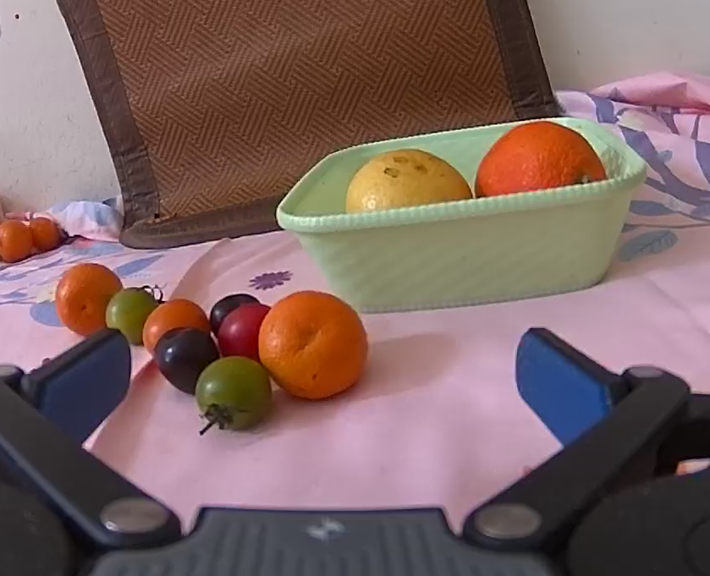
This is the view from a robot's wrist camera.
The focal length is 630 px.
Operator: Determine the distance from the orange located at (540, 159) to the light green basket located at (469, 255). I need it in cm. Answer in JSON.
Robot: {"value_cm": 5.8}
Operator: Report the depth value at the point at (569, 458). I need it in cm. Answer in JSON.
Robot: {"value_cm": 7.3}
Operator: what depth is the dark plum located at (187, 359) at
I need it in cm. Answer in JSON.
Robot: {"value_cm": 24.9}
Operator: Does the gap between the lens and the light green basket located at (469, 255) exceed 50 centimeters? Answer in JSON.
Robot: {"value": false}
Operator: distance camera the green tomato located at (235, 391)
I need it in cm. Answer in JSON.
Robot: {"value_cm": 22.3}
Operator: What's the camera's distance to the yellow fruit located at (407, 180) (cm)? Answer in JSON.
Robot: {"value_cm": 29.2}
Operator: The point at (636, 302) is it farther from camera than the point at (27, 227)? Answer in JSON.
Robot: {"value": false}
